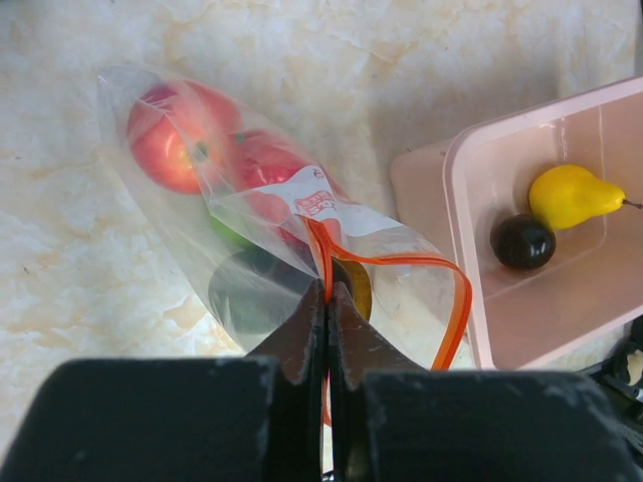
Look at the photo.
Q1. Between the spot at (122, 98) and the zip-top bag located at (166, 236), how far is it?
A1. Estimated: 0.118 m.

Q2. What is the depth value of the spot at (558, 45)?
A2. The camera is 0.448 m from the spot at (558, 45).

